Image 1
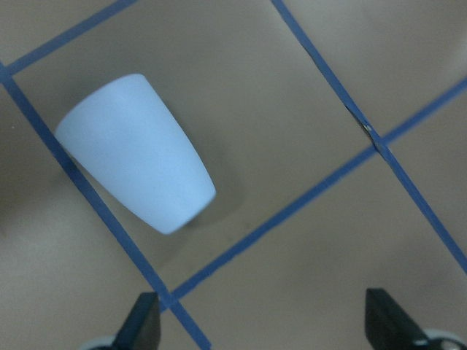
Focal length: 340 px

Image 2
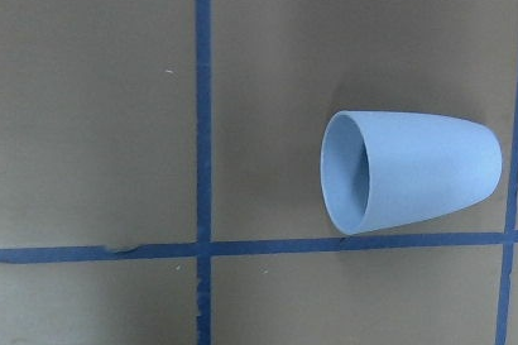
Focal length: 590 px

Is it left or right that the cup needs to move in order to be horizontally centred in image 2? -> left
